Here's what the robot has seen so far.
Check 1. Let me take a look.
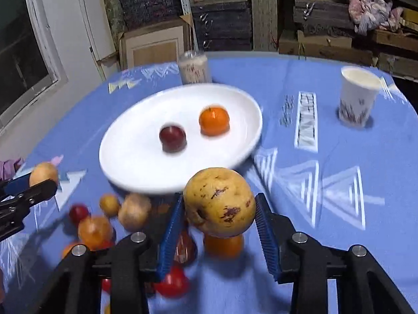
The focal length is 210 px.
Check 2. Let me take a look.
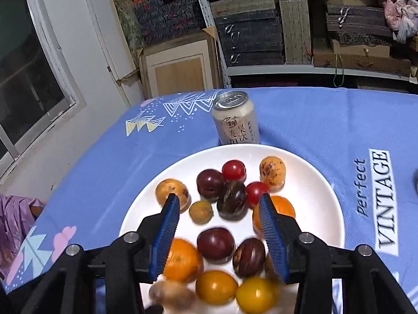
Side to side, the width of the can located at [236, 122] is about 6 cm.
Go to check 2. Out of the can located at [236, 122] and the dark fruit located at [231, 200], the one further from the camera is the can.
